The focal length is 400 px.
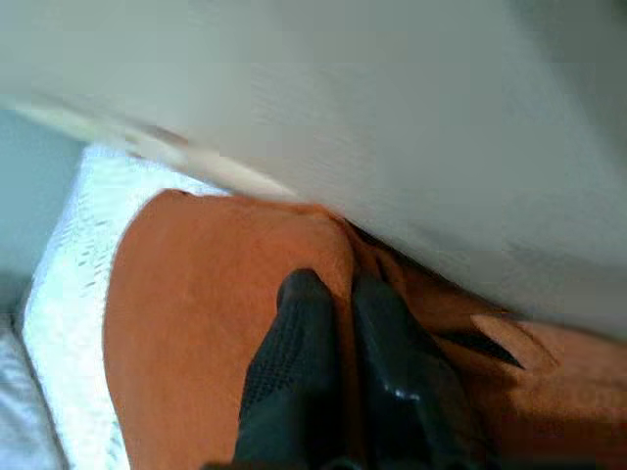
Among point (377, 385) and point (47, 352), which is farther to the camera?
point (47, 352)

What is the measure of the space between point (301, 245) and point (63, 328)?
62.2 centimetres

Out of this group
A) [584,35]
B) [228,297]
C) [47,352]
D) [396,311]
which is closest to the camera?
[584,35]

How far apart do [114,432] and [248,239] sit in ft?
1.386

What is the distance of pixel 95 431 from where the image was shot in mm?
456

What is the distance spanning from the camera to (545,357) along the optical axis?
0.264 feet

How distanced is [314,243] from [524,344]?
0.176 ft

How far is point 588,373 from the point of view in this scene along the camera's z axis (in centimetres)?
7.6

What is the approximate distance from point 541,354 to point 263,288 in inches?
2.78

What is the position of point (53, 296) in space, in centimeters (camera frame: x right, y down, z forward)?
(-42.7, 10.3, 64.9)

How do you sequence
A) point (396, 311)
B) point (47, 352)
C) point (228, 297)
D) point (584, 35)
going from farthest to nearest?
point (47, 352), point (228, 297), point (396, 311), point (584, 35)

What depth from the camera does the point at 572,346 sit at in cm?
8.0

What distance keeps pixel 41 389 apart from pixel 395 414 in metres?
0.693

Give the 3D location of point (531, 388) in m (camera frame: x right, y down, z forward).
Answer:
(0.044, 0.031, 0.078)

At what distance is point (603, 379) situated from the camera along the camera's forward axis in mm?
74

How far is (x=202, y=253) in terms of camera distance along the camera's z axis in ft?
0.469

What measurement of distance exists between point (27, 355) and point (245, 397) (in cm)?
76.4

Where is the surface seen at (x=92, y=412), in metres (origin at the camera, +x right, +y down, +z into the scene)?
(-0.263, 0.214, 0.471)

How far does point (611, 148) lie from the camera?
5.9 centimetres

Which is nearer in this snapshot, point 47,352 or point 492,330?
point 492,330

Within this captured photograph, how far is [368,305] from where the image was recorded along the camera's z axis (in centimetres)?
7.7

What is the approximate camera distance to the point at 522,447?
7.3 centimetres

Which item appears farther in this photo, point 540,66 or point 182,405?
point 182,405
